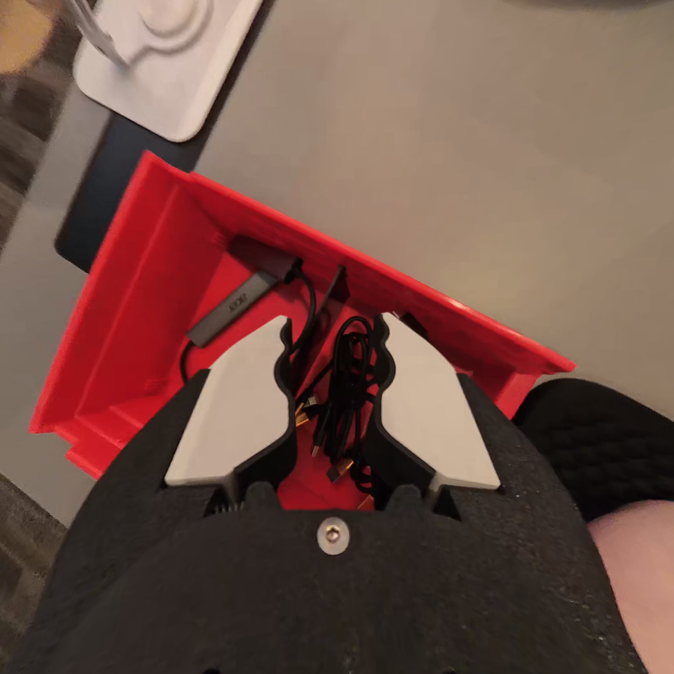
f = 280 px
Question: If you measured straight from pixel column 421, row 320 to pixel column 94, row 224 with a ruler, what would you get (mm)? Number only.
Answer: 358

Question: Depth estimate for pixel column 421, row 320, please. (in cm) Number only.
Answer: 21.3

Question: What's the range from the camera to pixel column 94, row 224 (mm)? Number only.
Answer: 308

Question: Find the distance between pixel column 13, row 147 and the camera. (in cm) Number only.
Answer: 122.3

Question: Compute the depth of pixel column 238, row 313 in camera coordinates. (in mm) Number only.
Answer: 269

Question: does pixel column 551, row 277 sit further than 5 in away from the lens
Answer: Yes.

